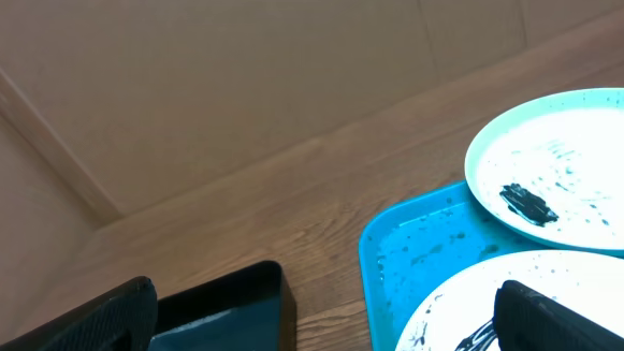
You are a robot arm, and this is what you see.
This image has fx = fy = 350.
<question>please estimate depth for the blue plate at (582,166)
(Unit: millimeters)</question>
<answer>282 millimeters</answer>
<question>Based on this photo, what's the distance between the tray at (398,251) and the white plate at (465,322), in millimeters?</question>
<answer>93 millimeters</answer>
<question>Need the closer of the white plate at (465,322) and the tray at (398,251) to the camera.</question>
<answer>the white plate</answer>
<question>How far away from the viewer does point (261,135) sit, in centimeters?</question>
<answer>63.6 centimeters</answer>
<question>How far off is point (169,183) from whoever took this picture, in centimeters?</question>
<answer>68.8 centimeters</answer>
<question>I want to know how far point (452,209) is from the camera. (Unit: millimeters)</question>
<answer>327 millimeters</answer>
